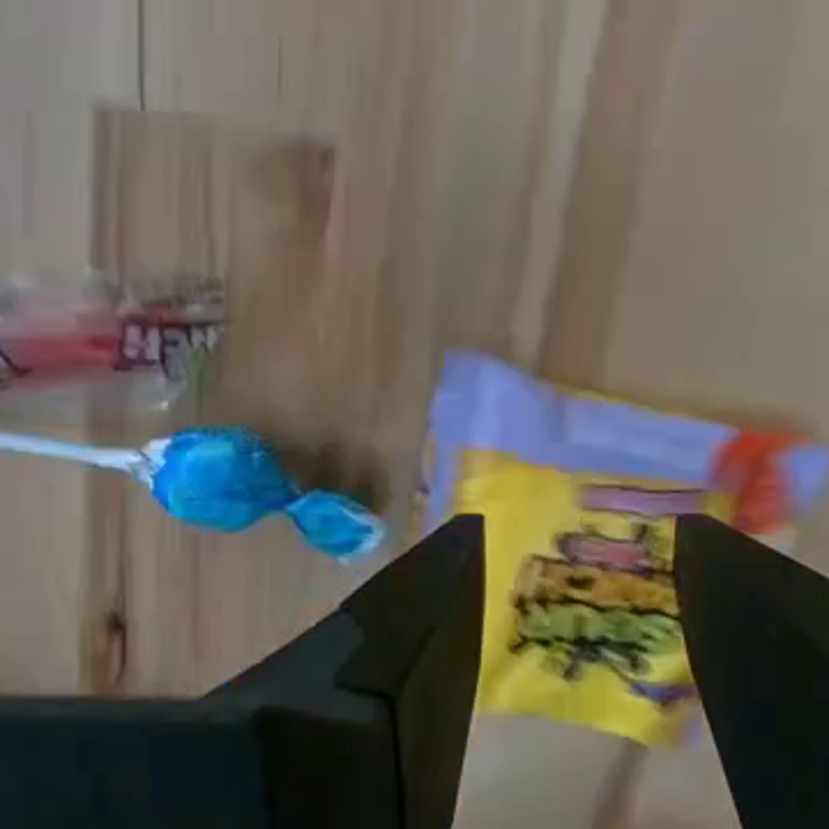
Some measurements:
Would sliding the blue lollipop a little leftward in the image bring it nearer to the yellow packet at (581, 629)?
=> No
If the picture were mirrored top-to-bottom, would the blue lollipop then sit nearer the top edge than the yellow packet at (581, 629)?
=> No
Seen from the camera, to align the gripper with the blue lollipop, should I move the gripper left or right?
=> Left
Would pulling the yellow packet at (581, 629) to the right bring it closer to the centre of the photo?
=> No
